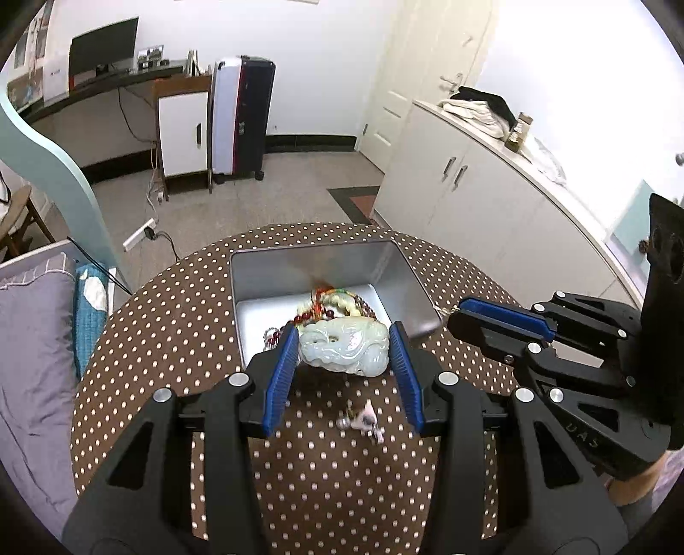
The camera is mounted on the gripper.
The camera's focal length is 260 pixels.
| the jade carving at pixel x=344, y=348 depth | 4.5 inches |
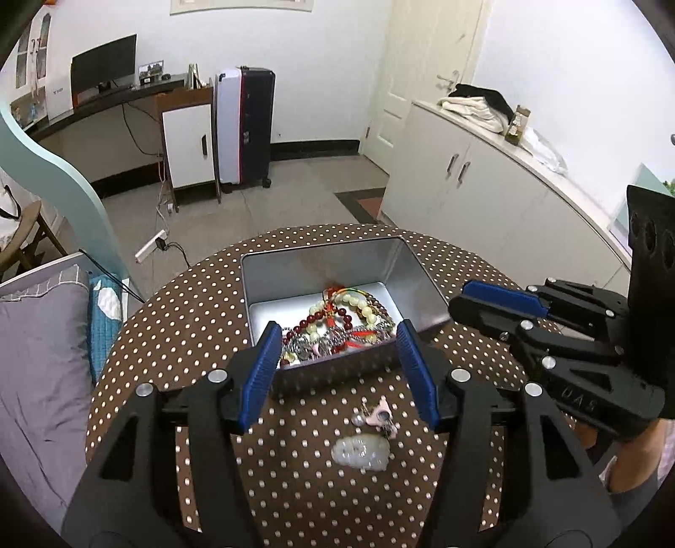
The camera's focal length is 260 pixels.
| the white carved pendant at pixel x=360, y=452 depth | 5.9 inches |
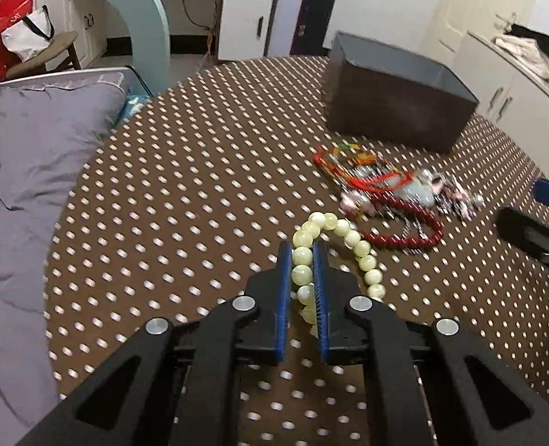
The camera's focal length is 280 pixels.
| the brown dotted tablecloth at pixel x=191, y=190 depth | 6.9 inches |
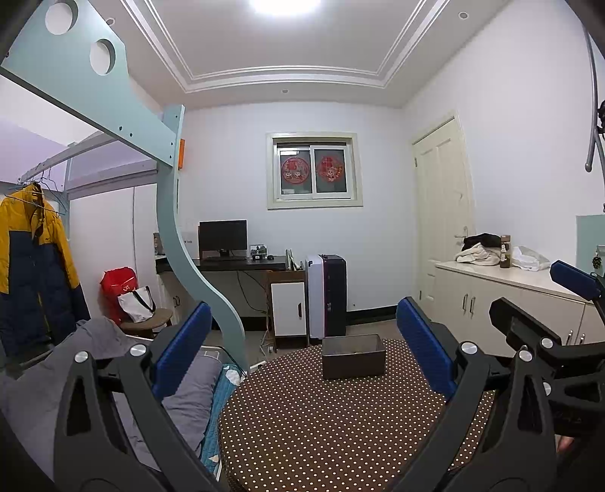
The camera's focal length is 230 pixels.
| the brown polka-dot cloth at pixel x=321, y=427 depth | 11.5 inches |
